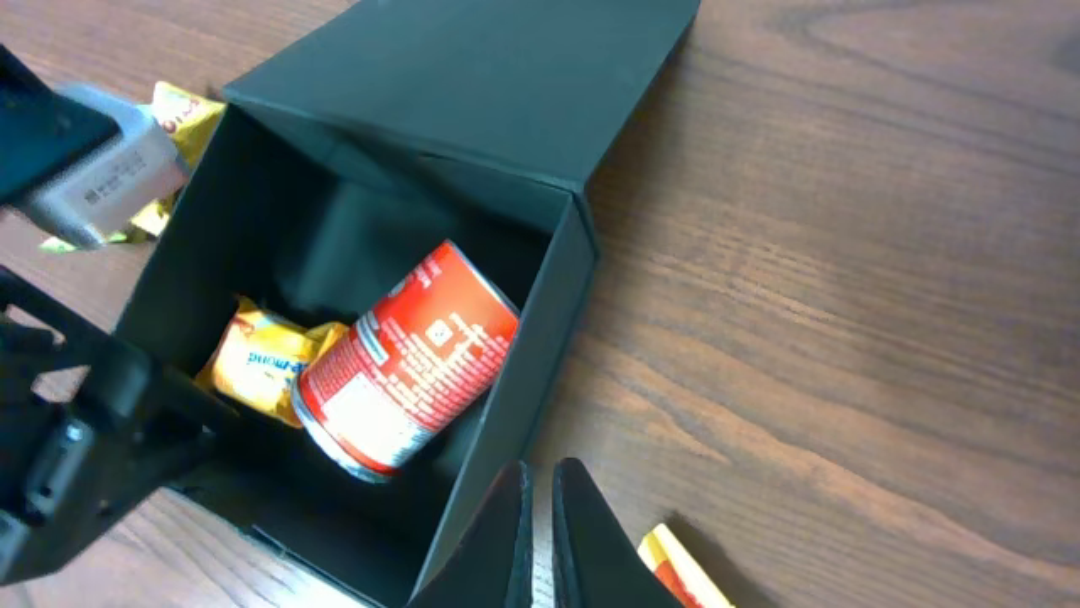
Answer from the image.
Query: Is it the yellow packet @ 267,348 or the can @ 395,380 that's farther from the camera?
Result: yellow packet
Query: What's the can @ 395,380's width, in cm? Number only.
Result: 6.2
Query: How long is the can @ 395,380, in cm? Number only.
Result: 10.2
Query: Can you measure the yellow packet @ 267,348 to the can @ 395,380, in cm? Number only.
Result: 10.8
